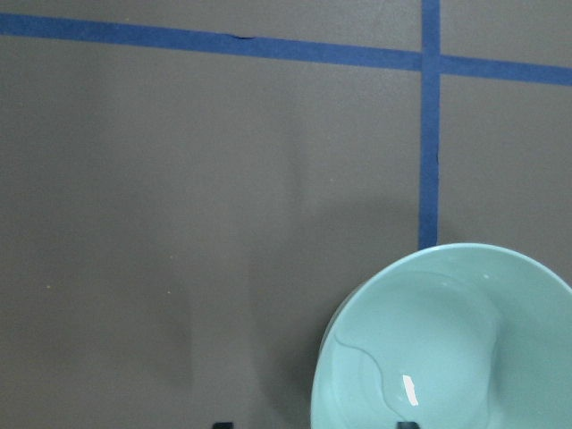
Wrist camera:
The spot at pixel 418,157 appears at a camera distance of 206 millimetres.
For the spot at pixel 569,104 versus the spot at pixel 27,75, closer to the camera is the spot at pixel 27,75.
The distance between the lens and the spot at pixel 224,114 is 195 millimetres.
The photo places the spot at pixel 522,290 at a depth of 178 millimetres.
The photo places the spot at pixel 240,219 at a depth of 193 millimetres.
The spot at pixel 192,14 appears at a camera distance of 195 millimetres.
